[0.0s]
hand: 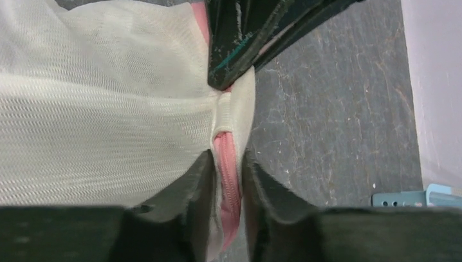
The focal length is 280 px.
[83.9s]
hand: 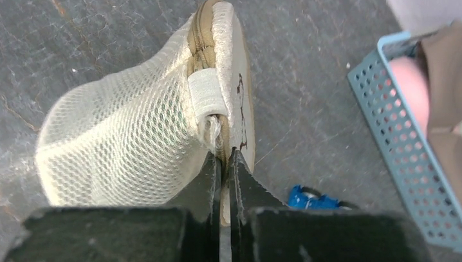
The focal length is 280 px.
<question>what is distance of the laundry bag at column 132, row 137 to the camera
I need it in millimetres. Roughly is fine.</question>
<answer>145 millimetres, roughly.</answer>
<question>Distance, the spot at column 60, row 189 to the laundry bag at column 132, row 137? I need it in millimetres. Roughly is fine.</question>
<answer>approx 68 millimetres</answer>
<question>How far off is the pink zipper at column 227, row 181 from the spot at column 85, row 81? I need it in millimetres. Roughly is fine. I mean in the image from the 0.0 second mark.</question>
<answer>That's roughly 82 millimetres.</answer>
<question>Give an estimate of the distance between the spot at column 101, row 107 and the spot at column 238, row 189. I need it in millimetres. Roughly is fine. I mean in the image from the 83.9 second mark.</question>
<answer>101 millimetres or so.</answer>
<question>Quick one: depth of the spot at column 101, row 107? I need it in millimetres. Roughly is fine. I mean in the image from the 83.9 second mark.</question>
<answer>I'd estimate 153 millimetres.</answer>
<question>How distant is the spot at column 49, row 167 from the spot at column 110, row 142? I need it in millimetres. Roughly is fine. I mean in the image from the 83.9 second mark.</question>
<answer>Straight line: 48 millimetres.</answer>
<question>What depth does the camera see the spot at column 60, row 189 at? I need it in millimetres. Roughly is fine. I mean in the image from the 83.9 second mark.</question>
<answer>Roughly 171 millimetres.</answer>
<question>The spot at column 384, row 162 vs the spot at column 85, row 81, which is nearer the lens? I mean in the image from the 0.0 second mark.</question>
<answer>The spot at column 85, row 81 is closer.</answer>
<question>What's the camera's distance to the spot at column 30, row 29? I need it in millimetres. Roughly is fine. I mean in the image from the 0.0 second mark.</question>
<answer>127 millimetres.</answer>
